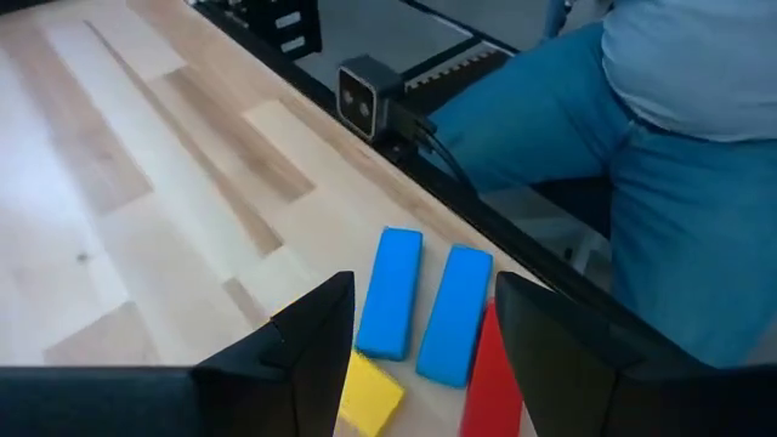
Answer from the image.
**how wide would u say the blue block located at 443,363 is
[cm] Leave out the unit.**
2.4

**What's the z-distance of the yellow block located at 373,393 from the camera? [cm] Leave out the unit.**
17.8

